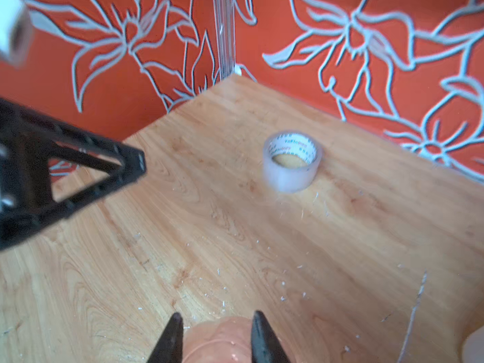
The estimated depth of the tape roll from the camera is 40.9 cm.
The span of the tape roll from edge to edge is 8.7 cm.
